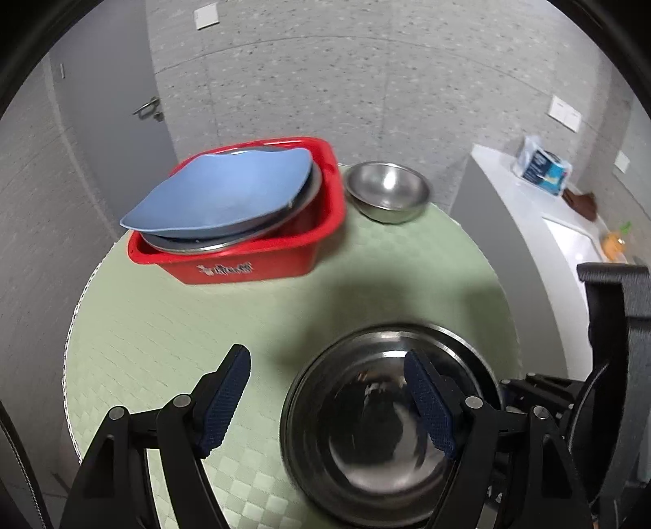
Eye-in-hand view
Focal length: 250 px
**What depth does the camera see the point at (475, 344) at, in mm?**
Around 230 mm.

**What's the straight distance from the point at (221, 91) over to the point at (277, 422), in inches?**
Around 37.0 in.

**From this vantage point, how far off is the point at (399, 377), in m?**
Around 0.215 m.

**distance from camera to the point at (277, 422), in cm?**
Around 19.9 cm.

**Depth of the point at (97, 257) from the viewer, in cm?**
Around 126.0 cm.

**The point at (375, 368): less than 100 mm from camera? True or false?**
False.

